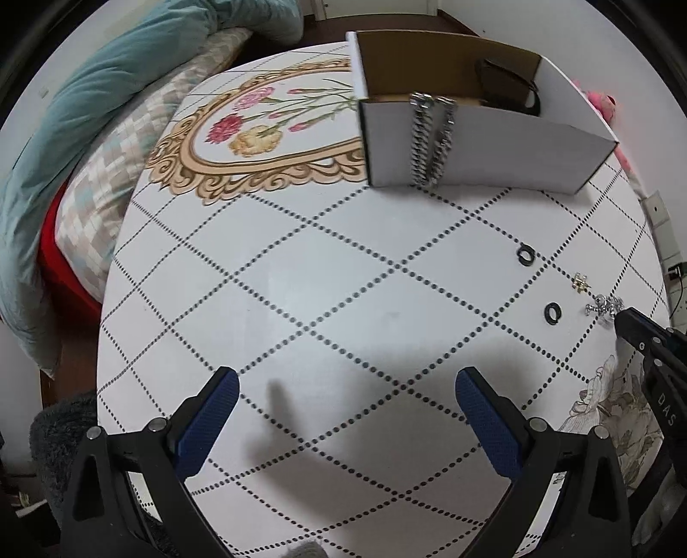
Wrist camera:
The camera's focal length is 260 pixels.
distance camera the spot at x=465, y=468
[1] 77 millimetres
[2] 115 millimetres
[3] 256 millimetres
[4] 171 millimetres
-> 2
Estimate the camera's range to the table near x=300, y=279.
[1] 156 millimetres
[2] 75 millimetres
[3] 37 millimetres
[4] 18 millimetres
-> 1
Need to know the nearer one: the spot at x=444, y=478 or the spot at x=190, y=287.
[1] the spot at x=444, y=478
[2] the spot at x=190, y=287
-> 1
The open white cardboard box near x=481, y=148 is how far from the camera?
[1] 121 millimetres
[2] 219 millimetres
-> 1
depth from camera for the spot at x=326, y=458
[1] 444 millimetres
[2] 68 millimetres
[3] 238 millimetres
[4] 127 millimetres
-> 4
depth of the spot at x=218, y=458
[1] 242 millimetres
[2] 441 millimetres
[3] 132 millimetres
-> 3
